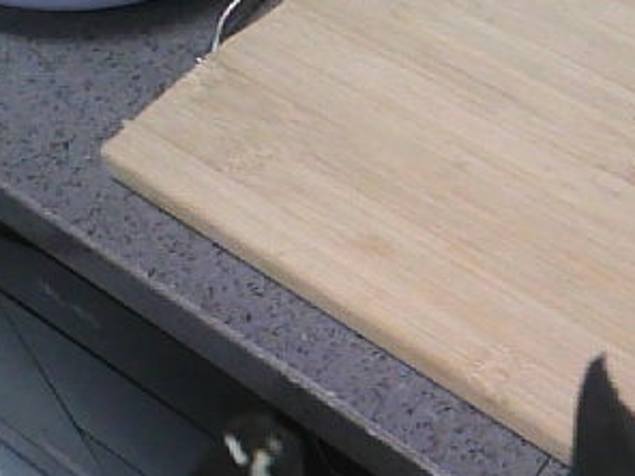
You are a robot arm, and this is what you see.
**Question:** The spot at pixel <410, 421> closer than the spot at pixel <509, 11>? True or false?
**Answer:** True

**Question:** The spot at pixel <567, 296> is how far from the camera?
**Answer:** 37.8 cm

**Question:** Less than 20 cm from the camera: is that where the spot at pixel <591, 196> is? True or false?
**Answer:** False

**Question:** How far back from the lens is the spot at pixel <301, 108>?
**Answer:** 44.1 cm

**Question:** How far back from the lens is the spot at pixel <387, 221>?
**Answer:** 40.4 cm

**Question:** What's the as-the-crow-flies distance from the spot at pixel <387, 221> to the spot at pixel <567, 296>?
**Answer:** 7.4 cm

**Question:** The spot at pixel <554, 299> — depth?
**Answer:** 37.8 cm

